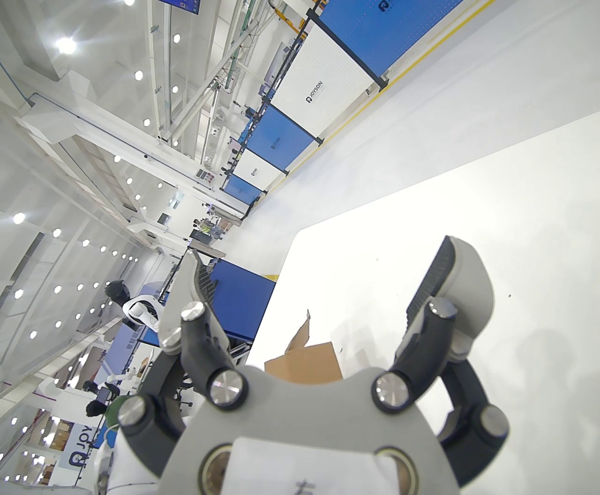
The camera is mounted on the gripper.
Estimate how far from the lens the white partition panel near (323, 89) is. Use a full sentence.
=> From the viewpoint of this photo, the white partition panel near (323, 89) is 313.9 centimetres away.
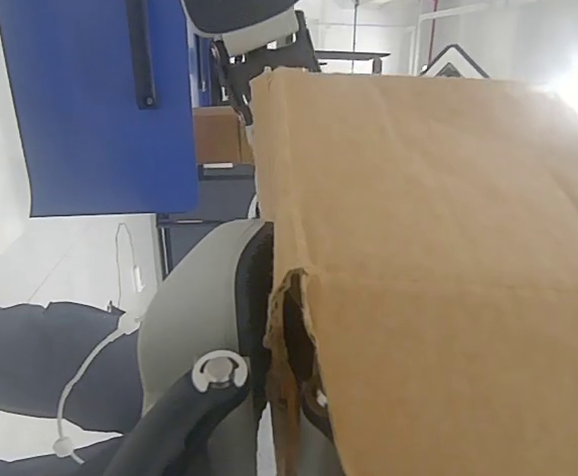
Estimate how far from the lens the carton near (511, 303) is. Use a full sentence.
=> From the viewpoint of this photo, the carton near (511, 303) is 8.4 centimetres away.
